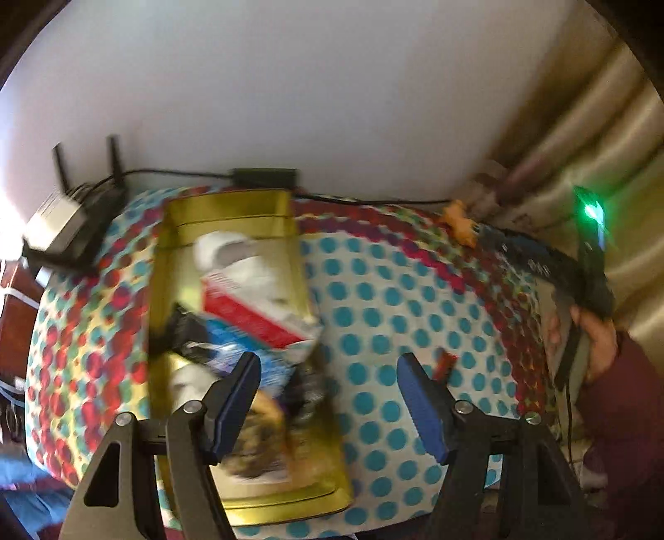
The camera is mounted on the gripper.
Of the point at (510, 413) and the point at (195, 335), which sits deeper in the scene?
The point at (510, 413)
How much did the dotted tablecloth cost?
Can't tell from the photo
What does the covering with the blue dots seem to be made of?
Fabric or plastic sheeting
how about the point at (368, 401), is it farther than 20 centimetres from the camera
Yes
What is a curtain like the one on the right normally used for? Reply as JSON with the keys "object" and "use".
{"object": "curtain", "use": "covering a window to block light and give privacy"}
